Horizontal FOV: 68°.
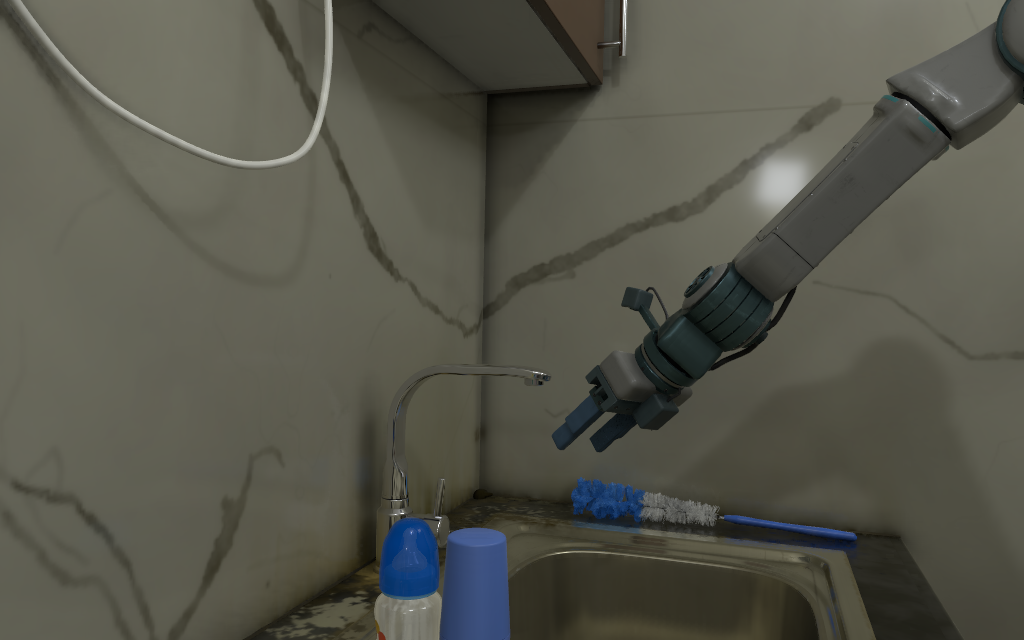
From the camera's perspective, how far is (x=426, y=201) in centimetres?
102.5

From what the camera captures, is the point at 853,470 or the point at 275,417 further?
the point at 853,470

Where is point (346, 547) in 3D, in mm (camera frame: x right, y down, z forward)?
(-184, 253, 847)

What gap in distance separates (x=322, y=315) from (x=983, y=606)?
0.943 m

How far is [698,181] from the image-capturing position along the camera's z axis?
3.716 feet

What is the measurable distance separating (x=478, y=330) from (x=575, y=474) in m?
0.274

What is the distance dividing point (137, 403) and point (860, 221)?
2.031 ft

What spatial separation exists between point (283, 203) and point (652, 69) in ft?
2.184

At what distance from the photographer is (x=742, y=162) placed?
3.651ft

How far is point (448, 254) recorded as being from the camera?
3.610ft

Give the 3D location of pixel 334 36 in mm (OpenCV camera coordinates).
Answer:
(-186, -297, 798)

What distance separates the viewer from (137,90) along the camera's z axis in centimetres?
55.1

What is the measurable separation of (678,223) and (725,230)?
6.9cm

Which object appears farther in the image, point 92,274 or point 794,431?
point 794,431

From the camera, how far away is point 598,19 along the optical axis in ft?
3.714

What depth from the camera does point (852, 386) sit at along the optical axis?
1.068 meters

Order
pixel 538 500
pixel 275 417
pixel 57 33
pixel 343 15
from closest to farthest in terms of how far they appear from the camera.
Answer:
pixel 57 33 < pixel 275 417 < pixel 343 15 < pixel 538 500

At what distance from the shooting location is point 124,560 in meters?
0.550

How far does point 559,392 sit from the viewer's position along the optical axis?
1.201 metres

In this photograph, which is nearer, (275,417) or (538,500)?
(275,417)

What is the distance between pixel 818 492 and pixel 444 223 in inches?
25.81

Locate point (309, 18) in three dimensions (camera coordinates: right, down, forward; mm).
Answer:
(-201, -299, 754)

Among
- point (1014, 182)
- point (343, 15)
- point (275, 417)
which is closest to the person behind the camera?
point (275, 417)
